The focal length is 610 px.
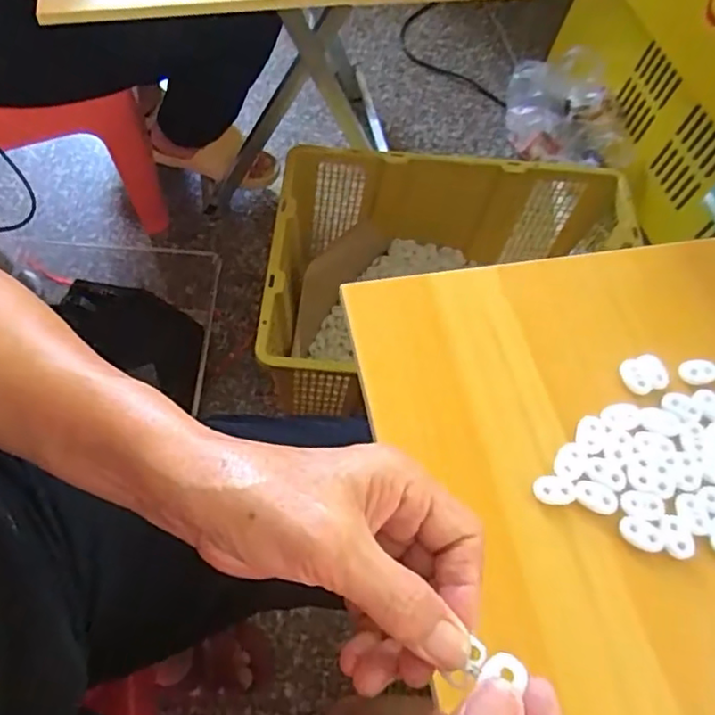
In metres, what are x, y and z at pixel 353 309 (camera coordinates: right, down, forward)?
(-0.007, -0.035, 0.426)

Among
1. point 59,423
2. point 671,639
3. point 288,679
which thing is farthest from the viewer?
point 288,679

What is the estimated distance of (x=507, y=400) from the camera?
1.333ft

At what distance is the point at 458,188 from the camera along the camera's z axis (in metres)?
0.885

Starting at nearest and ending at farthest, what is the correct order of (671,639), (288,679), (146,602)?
(671,639) < (146,602) < (288,679)

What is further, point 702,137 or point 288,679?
point 702,137

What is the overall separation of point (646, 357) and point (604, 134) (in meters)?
0.826

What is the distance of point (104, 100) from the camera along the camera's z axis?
0.730 m

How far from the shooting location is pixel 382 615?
0.230 m

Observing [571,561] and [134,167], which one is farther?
[134,167]

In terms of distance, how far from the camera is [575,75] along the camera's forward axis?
3.663ft

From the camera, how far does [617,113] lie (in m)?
1.097

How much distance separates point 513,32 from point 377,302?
1.283m

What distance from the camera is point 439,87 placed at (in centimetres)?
124.2

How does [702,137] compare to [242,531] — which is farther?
[702,137]

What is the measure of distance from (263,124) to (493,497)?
28.22 inches

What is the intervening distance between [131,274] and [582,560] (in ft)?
2.798

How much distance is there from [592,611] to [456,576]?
0.492ft

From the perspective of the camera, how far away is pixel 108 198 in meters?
1.045

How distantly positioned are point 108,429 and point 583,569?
27.2cm

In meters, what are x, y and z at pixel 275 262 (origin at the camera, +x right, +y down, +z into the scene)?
(-0.112, -0.125, 0.770)

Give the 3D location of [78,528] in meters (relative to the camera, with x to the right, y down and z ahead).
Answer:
(-0.210, 0.125, 0.440)

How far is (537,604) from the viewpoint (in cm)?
37.4
